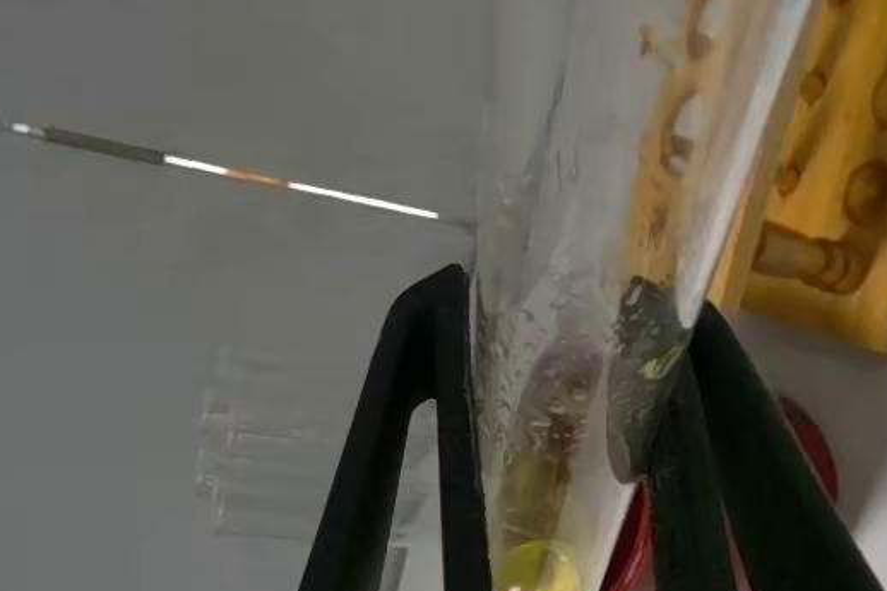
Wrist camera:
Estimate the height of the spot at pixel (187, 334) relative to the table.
13.8 cm
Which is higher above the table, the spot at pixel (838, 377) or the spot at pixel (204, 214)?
The spot at pixel (204, 214)
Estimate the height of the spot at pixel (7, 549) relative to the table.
19.2 cm
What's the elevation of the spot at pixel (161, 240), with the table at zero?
15.6 cm
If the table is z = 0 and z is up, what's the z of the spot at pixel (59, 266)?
19.3 cm
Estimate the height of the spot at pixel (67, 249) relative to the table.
19.1 cm
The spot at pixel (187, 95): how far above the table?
15.8 cm
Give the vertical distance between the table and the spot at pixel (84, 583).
15.9 cm
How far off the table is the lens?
30.1 cm
